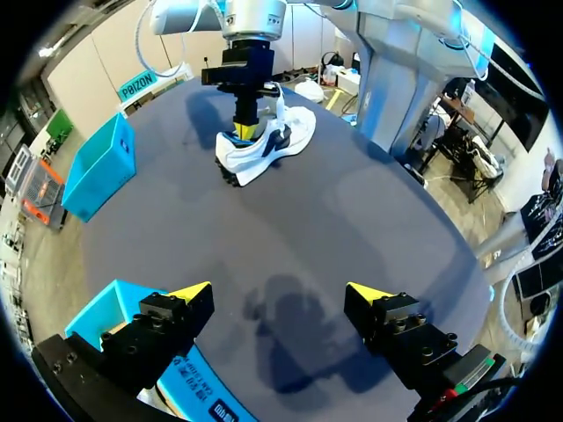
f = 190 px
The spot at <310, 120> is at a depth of 16.3 in.
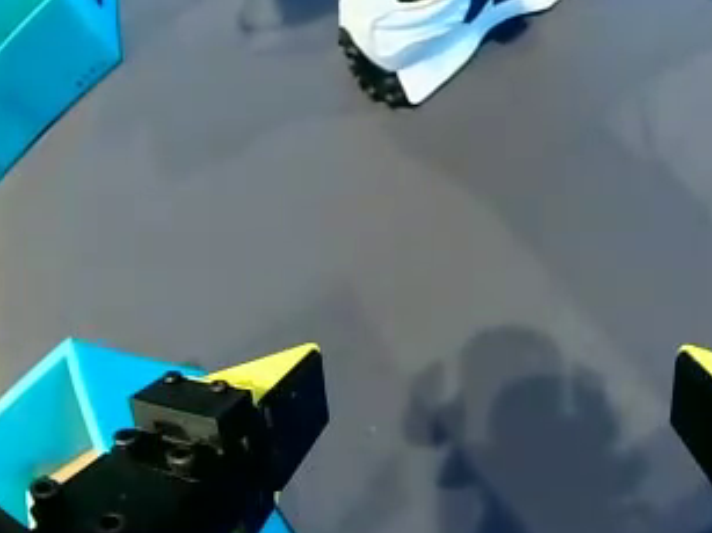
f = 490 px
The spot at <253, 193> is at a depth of 16.4 in.
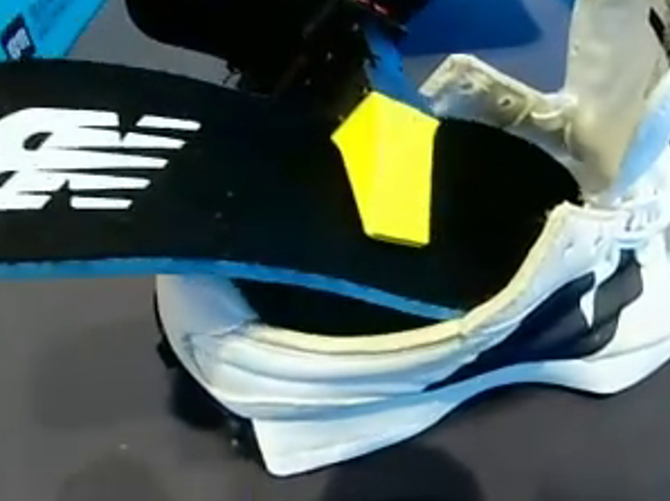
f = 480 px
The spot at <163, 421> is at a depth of 8.4 in.
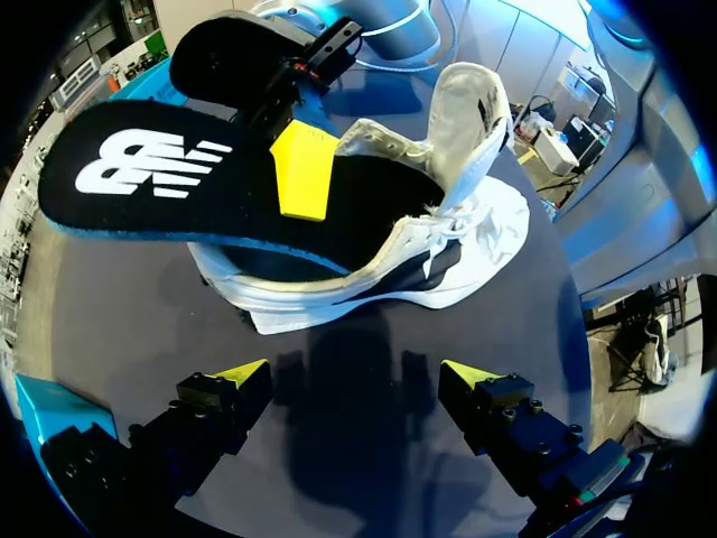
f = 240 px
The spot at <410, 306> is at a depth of 8.1 in.
